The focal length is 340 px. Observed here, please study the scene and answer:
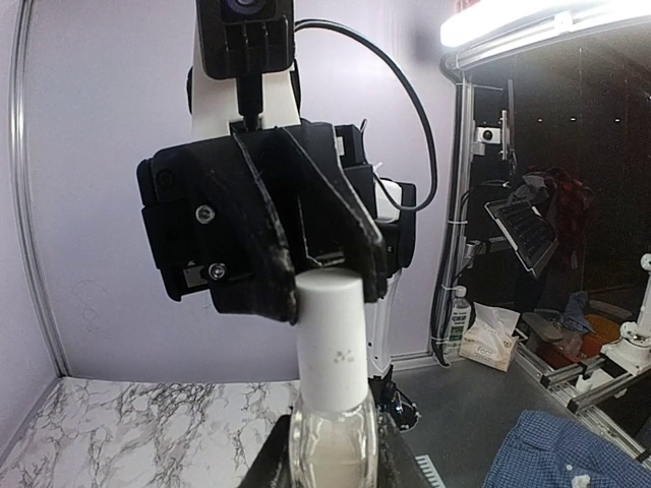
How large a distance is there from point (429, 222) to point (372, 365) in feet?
1.231

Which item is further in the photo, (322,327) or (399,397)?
(399,397)

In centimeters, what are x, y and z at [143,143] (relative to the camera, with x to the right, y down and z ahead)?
(-38.3, -21.7, 60.6)

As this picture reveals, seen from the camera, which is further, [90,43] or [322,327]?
[90,43]

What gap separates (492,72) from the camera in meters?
0.625

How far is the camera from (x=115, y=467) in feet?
1.470

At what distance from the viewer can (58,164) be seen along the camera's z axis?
0.575 metres

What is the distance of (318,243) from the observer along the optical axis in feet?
0.418

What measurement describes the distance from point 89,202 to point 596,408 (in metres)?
1.250

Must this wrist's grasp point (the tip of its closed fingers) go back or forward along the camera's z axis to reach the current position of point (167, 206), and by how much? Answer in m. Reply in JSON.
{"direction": "forward", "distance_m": 0.039}

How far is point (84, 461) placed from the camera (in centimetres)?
43.9

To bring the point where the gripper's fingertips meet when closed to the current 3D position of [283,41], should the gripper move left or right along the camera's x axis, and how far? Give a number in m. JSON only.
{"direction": "left", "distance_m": 0.020}

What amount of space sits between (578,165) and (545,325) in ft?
6.042

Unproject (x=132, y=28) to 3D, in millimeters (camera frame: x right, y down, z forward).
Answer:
(-414, -460, 528)

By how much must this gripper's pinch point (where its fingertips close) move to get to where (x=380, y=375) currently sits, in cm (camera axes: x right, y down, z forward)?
(8.2, 15.9, 46.0)

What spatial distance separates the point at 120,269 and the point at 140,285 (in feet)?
0.194

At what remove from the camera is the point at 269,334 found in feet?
2.537

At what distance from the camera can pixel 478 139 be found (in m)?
0.700

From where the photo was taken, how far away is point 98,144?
0.585 m

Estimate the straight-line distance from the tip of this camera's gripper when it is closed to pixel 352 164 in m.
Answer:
0.117

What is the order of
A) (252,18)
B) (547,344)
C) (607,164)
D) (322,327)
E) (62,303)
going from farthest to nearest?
(607,164)
(547,344)
(62,303)
(252,18)
(322,327)

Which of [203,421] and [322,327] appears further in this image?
[203,421]

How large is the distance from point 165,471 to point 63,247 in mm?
535

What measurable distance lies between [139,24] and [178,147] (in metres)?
0.687

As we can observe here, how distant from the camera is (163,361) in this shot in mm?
744

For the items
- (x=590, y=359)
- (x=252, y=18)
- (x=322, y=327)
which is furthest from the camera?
(x=590, y=359)

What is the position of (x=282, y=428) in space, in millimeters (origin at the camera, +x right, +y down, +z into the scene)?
(-12, 43, 76)
